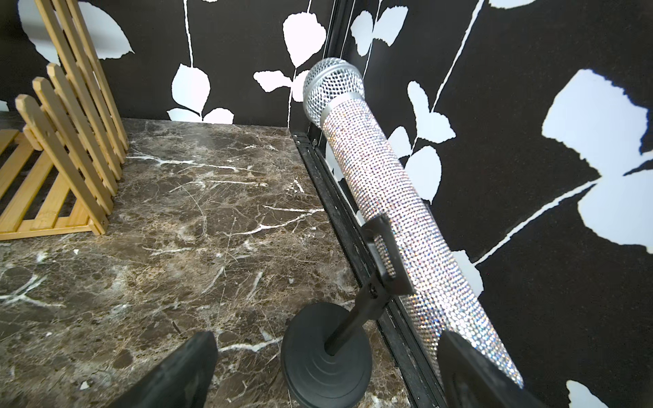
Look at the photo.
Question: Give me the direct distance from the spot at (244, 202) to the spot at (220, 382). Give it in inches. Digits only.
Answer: 10.0

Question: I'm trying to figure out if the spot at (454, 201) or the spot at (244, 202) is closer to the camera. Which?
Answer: spot at (454, 201)

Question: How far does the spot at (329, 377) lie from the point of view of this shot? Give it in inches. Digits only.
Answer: 10.0

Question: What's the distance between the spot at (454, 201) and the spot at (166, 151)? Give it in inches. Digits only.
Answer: 20.4

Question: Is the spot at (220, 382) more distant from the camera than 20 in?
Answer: No

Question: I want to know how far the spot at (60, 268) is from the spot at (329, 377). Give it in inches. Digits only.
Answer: 13.5

